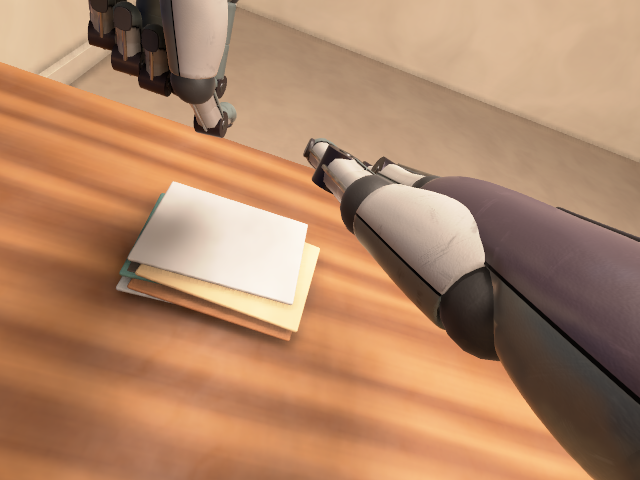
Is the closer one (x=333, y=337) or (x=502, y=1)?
(x=333, y=337)

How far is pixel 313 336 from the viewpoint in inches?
12.02

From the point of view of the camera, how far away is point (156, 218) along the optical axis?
0.976 ft

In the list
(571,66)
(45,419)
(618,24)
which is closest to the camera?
(45,419)

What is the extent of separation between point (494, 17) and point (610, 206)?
140.9 centimetres

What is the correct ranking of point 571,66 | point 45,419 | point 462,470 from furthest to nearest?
point 571,66
point 462,470
point 45,419

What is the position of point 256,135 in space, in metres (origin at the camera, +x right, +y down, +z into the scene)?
(-0.298, -0.490, 1.699)

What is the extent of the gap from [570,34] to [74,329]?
305.1 cm

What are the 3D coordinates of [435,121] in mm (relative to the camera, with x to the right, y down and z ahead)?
(736, -755, 2309)

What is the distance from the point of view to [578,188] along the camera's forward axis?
2.319 meters

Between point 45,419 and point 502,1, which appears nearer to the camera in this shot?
point 45,419

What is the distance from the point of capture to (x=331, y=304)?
33.0 centimetres

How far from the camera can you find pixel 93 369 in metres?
0.244

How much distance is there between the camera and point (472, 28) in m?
2.376

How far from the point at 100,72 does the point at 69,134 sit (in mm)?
1627

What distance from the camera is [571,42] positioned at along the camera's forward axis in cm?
235.1

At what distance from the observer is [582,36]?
2317 millimetres

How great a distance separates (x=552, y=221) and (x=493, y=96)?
10.068 feet

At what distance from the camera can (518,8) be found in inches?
88.91

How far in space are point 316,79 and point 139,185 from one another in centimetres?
206.5

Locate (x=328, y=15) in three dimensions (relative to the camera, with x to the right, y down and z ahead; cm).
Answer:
(5.7, -151.5, 244.6)

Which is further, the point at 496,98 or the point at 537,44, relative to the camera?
the point at 496,98

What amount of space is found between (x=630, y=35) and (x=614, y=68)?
20.3cm
